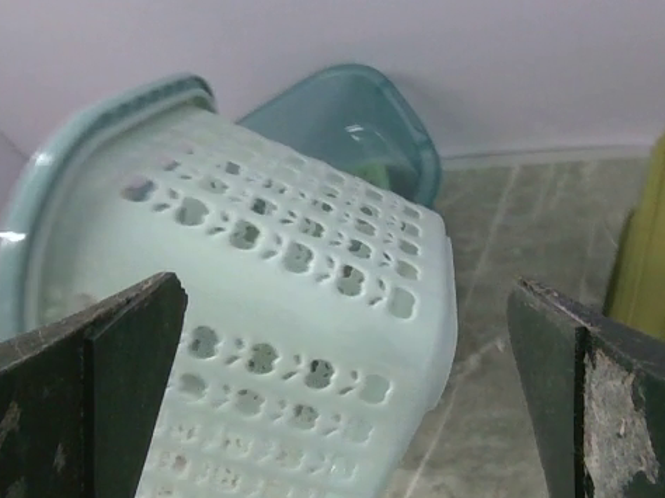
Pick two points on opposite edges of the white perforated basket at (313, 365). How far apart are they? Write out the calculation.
True size ≈ 17.5 cm
Edge pixels: (3, 228), (401, 454)
Apparent size = √((401 - 3)² + (454 - 228)²) = 458 px
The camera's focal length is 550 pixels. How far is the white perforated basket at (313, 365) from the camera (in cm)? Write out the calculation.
Depth = focal length × true size / apparent size = 550 × 17.5 / 458 = 21.0 cm
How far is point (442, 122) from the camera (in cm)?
71.1
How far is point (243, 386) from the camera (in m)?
0.22
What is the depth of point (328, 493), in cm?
23.5
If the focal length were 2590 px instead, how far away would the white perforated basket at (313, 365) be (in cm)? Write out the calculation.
Depth = focal length × true size / apparent size = 2590 × 17.5 / 458 = 99.0 cm
